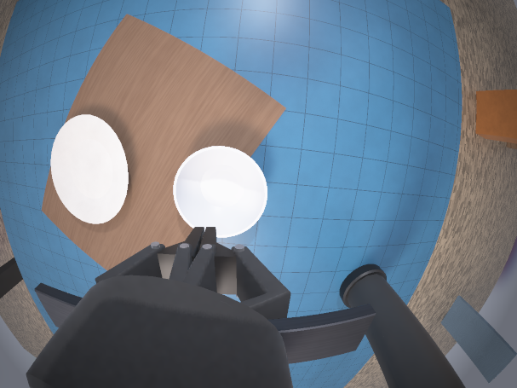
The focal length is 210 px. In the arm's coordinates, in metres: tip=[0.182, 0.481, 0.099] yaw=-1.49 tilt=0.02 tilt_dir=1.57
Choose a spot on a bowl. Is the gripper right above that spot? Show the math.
Bowl: pixel (221, 190)
Spot straight below the gripper: (225, 186)
Offset right in the picture ~ -0.005 m
Offset up in the picture ~ -0.006 m
Picture right, in the arm's axes = (cos(yaw), sin(yaw)) = (cos(-1.49), sin(-1.49)) = (0.081, -0.997)
Picture up, in the arm's axes = (-sin(yaw), cos(yaw)) = (0.997, 0.081)
Move = offset right * picture right + offset up * picture up = -0.005 * (0.081, -0.997) + (-0.006) * (0.997, 0.081) = (-0.006, 0.004) m
Goal = tip + move = (0.182, 0.481) + (-0.006, 0.004) = (0.176, 0.485) m
Length of the move = sqrt((-0.006)**2 + 0.004**2) = 0.007 m
Lined up (within 0.02 m)? 0.007 < 0.02, so yes
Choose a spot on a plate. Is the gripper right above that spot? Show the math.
Plate: pixel (89, 169)
Spot straight below the gripper: (225, 186)
Offset right in the picture ~ -0.206 m
Offset up in the picture ~ 0.025 m
Picture right, in the arm's axes = (cos(yaw), sin(yaw)) = (cos(-1.49), sin(-1.49)) = (0.081, -0.997)
Picture up, in the arm's axes = (-sin(yaw), cos(yaw)) = (0.997, 0.081)
Move = offset right * picture right + offset up * picture up = -0.206 * (0.081, -0.997) + 0.025 * (0.997, 0.081) = (0.008, 0.207) m
Goal = tip + move = (0.182, 0.481) + (0.008, 0.207) = (0.190, 0.688) m
Length of the move = sqrt(0.008**2 + 0.207**2) = 0.207 m
Lined up (within 0.02 m)? 0.207 >= 0.02, so no
